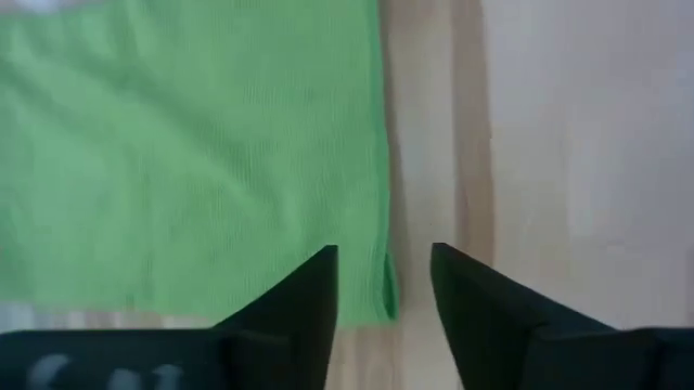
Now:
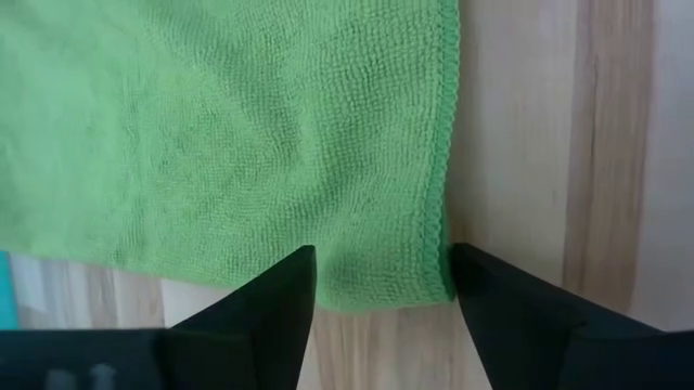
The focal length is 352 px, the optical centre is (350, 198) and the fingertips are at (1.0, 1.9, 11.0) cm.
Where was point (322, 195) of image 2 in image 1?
[303, 251]
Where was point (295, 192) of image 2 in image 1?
[282, 248]
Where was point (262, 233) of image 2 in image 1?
[256, 279]
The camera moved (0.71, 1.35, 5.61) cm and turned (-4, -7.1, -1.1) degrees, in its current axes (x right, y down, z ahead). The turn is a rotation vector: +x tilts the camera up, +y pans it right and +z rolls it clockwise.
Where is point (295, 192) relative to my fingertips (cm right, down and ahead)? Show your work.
Match in image 1: (282, 248)
Lens distortion: small
Without the rotation = (282, 248) rotated by (4, 7.1, 1.1) degrees = (326, 222)
Parallax in x = 326 - 295 = 31 px
Pixels from centre = 326 - 350 = -24 px
Depth = (focal length * move right - pixels from centre * move ahead) / parallax = (352 * 0.71 - (-24) * 5.61) / 31 = (249.92 - (-134.64)) / 31 = 384.56 / 31 = 12.4 cm
Right of the camera = (x - centre x) * depth / focal length = (295 - 350) * 12.4 / 352 = -1.9 cm
Down from the camera = (y - centre y) * depth / focal length = (192 - 198) * 12.4 / 352 = -0.2 cm
Offset = (right, down, depth) - fingertips = (-1.9, -0.2, 12.4) - (1.0, 1.9, 11.0) = (-2.9, -2.1, 1.4) cm
Between the fingers? no
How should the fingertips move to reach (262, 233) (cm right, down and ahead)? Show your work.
Match in image 1: (256, 279)
Lens distortion: small
Without the rotation = (256, 279) rotated by (4, 7.1, 1.1) degrees = (301, 250)
Parallax in x = 301 - 262 = 39 px
Pixels from centre = 301 - 350 = -49 px
Depth = (focal length * move right - pixels from centre * move ahead) / parallax = (352 * 0.71 - (-49) * 5.61) / 39 = (249.92 - (-274.89)) / 39 = 524.81 / 39 = 13.5 cm
Right of the camera = (x - centre x) * depth / focal length = (262 - 350) * 13.5 / 352 = -3.4 cm
Down from the camera = (y - centre y) * depth / focal length = (233 - 198) * 13.5 / 352 = 1.3 cm
Offset = (right, down, depth) - fingertips = (-3.4, 1.3, 13.5) - (1.0, 1.9, 11.0) = (-4.4, -0.6, 2.5) cm
Between the fingers? no
